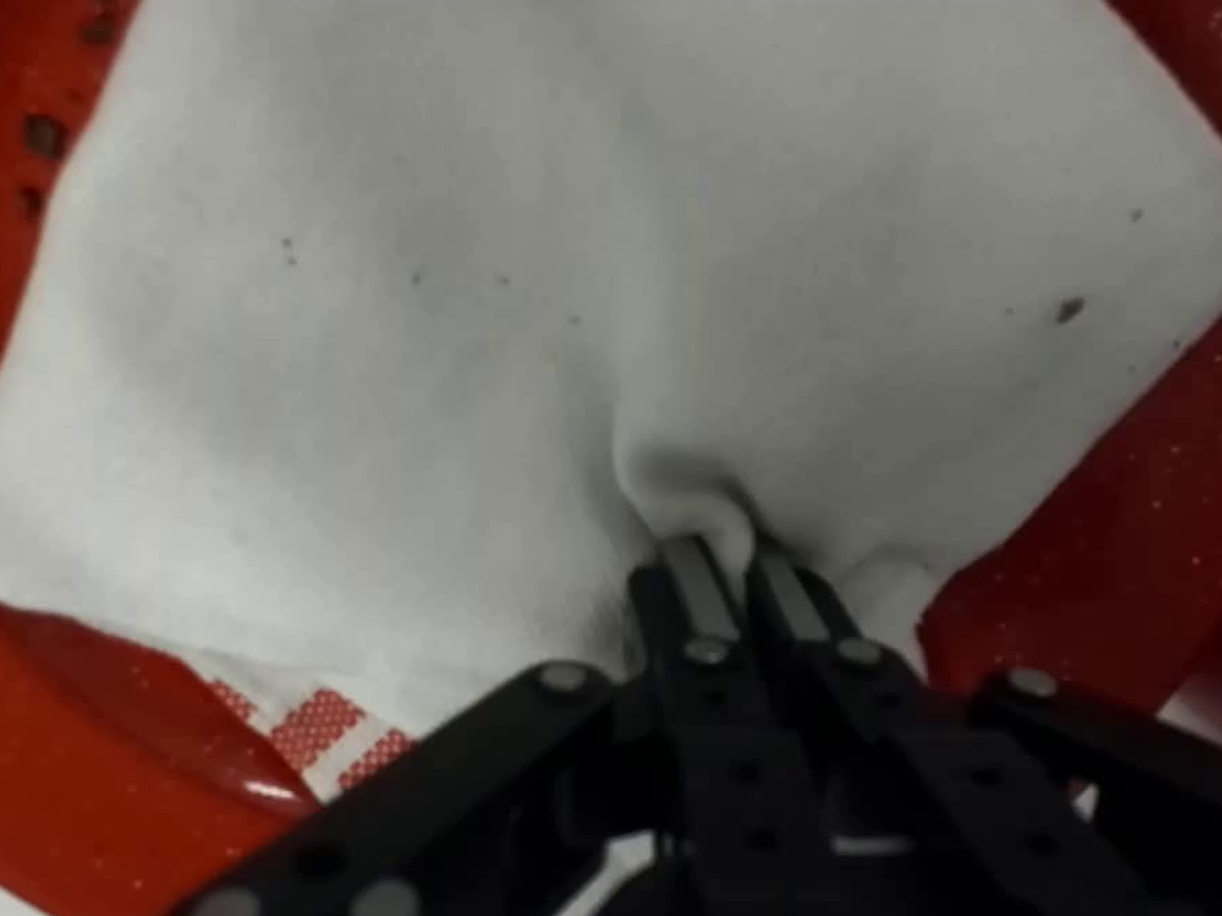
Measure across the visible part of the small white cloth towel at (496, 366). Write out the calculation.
True size: about 18.9 cm
Opposite edges: (3, 366), (1166, 366)
Size in the image = 1166 - 3 = 1163 px
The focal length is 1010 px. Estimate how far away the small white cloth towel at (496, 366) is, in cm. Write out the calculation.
Distance from the camera = focal length * true size / size in the image = 1010 * 18.9 / 1163 = 16.4 cm
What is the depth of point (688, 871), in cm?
8.9
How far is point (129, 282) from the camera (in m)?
0.158
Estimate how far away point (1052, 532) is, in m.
0.178
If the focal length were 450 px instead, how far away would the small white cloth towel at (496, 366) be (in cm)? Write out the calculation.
Distance from the camera = focal length * true size / size in the image = 450 * 18.9 / 1163 = 7.3 cm
